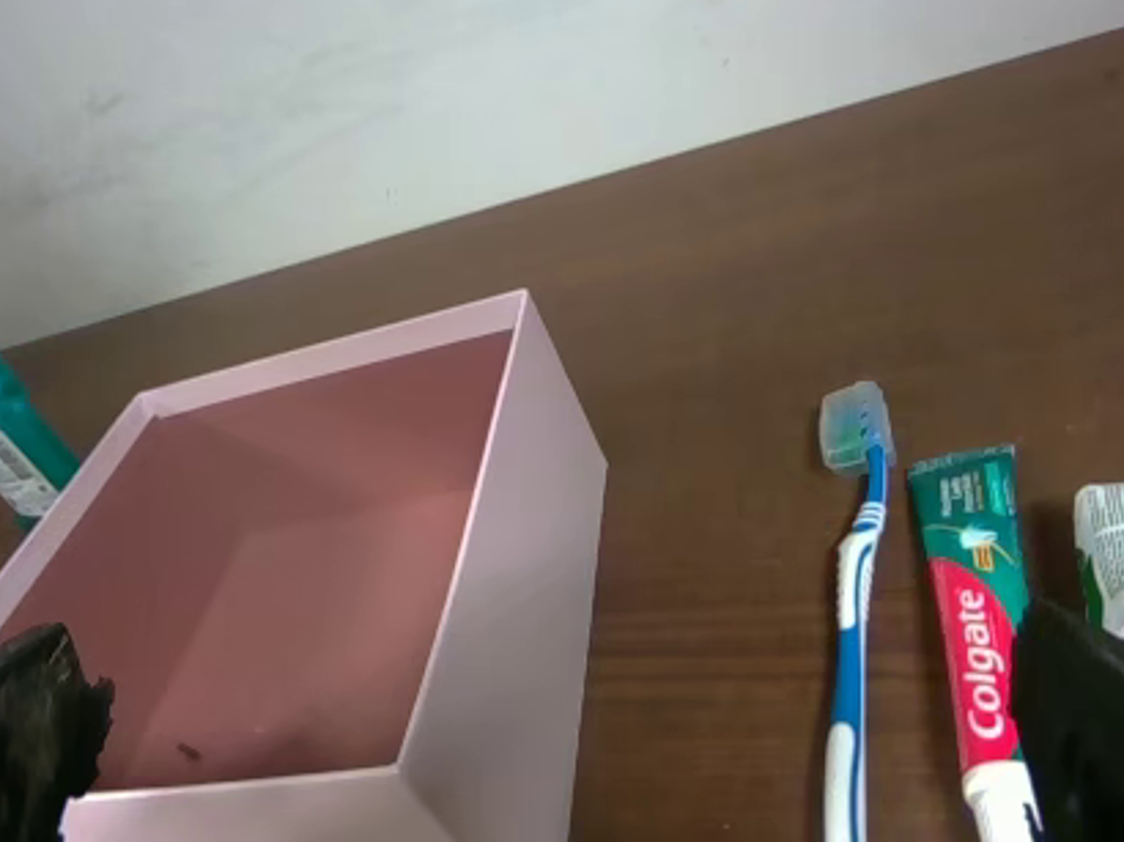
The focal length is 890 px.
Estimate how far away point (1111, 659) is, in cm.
7.6
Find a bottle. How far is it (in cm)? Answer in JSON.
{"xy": [4, 440], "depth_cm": 43.4}
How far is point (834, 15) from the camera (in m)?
0.544
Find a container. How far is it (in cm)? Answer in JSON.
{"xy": [308, 558], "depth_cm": 41.1}
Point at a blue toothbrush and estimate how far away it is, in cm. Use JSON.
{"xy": [856, 415], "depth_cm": 32.7}
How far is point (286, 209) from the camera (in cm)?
71.2
